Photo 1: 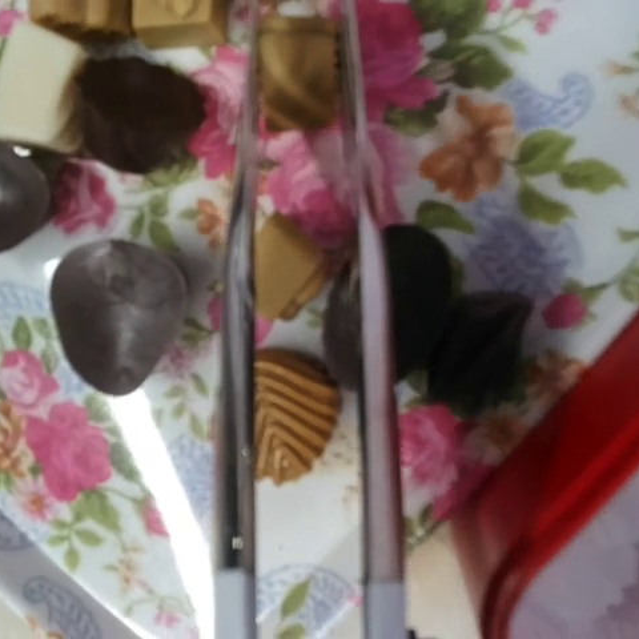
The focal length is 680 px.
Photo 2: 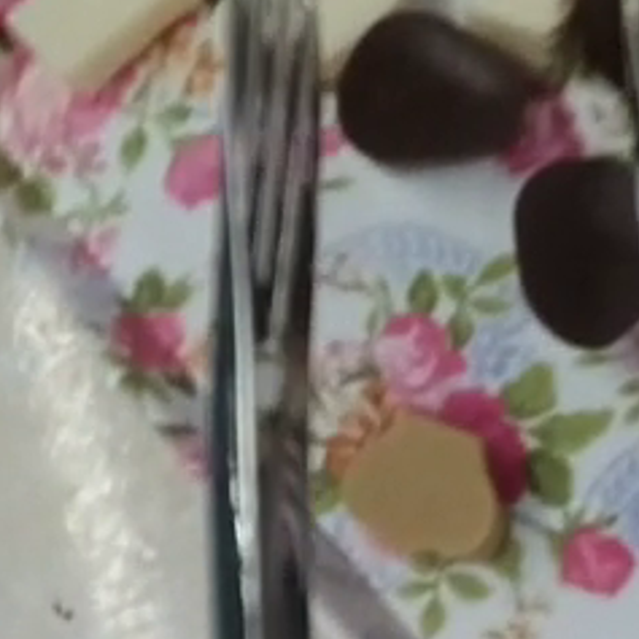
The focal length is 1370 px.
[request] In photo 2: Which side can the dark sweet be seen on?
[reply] Right
